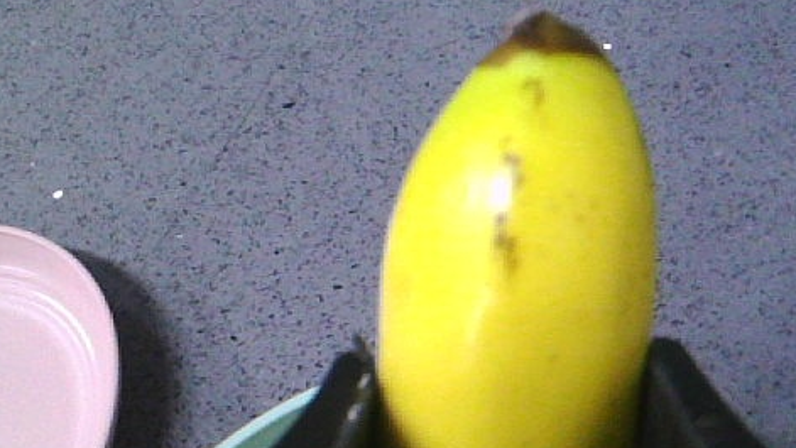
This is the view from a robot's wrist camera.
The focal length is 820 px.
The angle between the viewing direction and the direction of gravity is 37 degrees.
